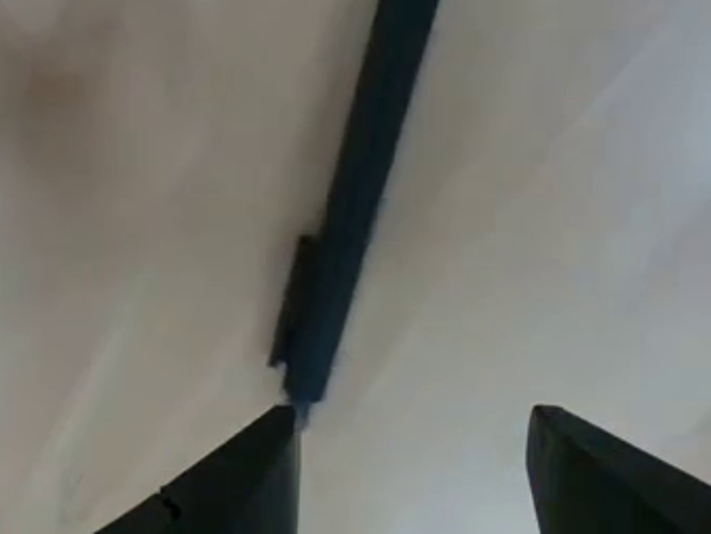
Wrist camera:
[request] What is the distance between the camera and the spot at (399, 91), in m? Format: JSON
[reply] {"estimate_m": 0.127}
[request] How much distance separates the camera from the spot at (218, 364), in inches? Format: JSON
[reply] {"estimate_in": 5.7}
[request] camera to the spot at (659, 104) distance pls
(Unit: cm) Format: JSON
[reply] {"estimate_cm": 14.1}
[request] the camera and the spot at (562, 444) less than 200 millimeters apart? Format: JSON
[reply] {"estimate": true}
